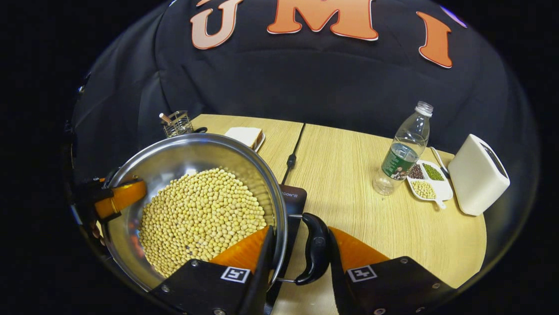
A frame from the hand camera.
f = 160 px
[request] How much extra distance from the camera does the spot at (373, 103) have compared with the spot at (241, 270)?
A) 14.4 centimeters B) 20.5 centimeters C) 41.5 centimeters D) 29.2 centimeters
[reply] C
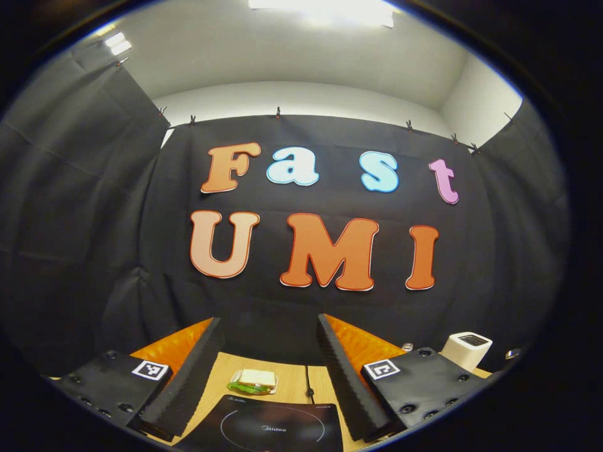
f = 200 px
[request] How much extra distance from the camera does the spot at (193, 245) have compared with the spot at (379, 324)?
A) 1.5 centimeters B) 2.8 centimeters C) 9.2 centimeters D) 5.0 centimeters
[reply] C
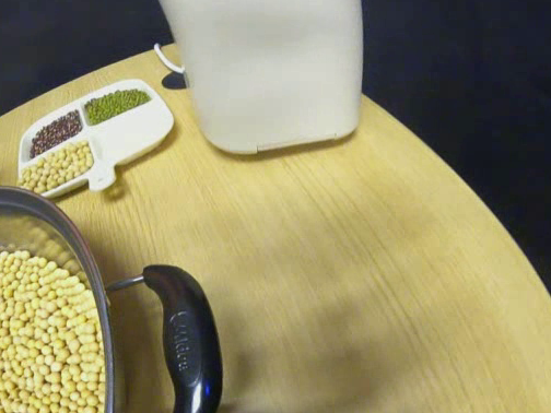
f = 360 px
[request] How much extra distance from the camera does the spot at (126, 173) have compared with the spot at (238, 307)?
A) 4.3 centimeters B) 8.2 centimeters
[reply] B
